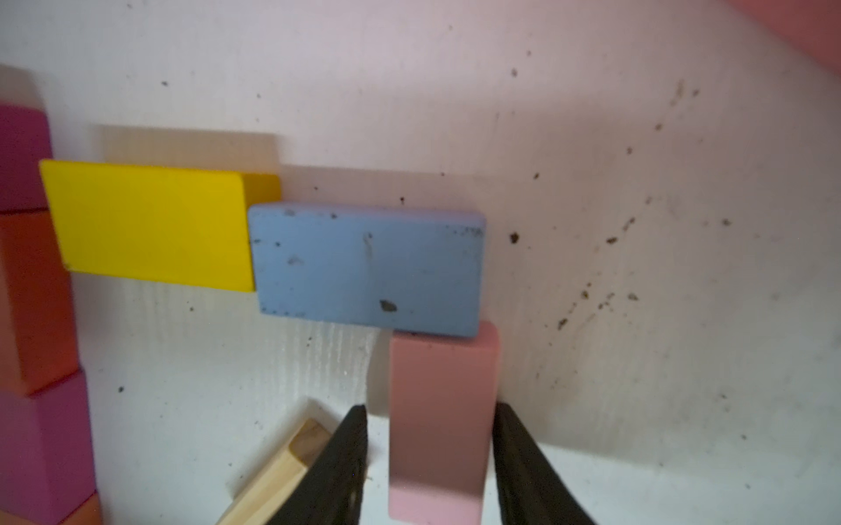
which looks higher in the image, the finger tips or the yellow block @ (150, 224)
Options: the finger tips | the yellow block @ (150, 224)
the yellow block @ (150, 224)
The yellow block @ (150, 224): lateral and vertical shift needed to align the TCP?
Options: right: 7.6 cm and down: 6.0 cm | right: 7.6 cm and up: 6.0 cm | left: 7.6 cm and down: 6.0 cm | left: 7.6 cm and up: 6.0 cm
left: 7.6 cm and up: 6.0 cm
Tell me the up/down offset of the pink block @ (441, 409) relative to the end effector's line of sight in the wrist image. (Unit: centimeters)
Up: 1.7 cm.
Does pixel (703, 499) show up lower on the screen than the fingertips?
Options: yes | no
yes
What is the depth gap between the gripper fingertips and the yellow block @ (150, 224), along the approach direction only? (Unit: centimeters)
1.2 cm.
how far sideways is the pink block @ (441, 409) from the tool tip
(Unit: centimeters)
Right: 0.4 cm.
